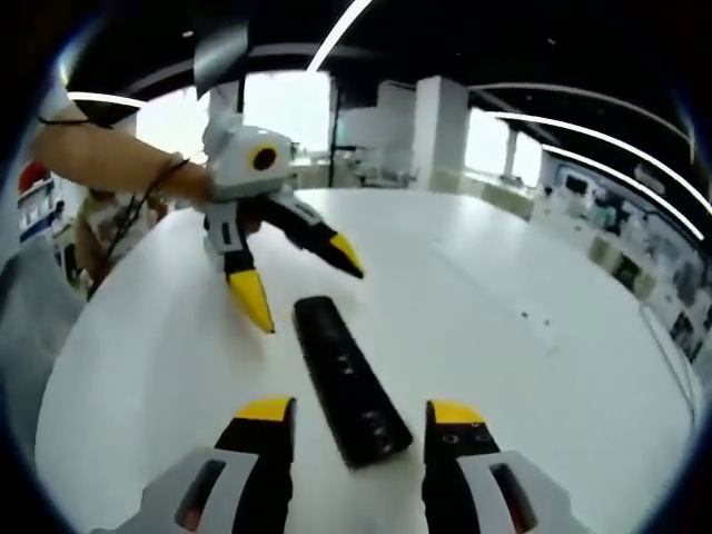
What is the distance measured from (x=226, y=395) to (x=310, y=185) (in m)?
2.208

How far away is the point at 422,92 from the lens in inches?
109.24

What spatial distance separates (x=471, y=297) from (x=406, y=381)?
5.87 inches

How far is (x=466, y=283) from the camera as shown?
28.4 cm

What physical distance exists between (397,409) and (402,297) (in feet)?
0.432

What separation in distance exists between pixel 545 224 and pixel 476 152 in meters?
2.221

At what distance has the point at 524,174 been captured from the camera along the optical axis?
3.418 metres

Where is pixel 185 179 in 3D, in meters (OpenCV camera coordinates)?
(-0.183, -0.113, 0.183)

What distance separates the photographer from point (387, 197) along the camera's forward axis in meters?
0.677

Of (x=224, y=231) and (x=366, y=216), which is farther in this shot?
(x=366, y=216)

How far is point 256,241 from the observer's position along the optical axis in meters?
0.354

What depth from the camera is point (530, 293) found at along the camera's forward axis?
0.900 ft

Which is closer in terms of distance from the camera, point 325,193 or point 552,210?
point 325,193

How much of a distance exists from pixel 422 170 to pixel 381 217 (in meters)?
3.352

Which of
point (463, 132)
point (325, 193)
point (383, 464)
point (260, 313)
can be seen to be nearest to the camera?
point (383, 464)

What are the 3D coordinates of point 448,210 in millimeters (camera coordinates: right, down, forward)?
(263, -215, 616)

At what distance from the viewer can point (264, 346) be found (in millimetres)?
180

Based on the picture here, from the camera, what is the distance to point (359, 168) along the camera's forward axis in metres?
2.106

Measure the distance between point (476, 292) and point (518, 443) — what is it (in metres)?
0.194

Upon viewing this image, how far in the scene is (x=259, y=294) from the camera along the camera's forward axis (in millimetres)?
158

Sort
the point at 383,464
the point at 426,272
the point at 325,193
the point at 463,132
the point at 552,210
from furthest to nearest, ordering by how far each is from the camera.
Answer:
the point at 463,132 > the point at 552,210 > the point at 325,193 > the point at 426,272 > the point at 383,464

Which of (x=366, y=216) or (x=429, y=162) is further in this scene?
(x=429, y=162)

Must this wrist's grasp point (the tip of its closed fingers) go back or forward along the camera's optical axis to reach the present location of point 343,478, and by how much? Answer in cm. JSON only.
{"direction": "back", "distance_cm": 2.8}

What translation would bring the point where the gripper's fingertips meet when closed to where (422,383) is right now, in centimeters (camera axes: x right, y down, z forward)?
(3.7, 1.7, 3.3)

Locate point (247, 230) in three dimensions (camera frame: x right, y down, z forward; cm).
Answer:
(-11.8, -5.9, 23.0)

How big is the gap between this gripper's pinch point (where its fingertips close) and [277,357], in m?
0.086

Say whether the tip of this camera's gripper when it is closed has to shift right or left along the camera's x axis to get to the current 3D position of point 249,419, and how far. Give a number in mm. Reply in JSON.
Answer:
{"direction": "left", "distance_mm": 56}
